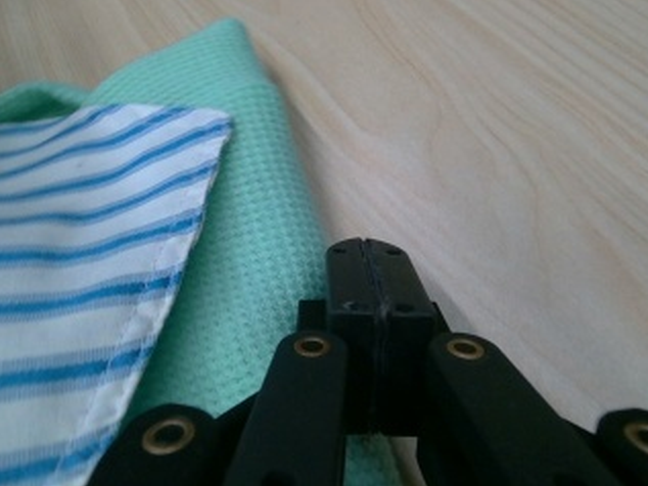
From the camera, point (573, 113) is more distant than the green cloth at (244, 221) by 4.1 centimeters.
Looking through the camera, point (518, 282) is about 11.4 centimeters away.
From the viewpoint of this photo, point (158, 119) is 10.7 centimeters away.
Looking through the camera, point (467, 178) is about 13.0 centimeters away.
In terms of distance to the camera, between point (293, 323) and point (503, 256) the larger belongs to point (503, 256).
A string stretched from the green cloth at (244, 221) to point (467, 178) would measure 7.0 centimeters.
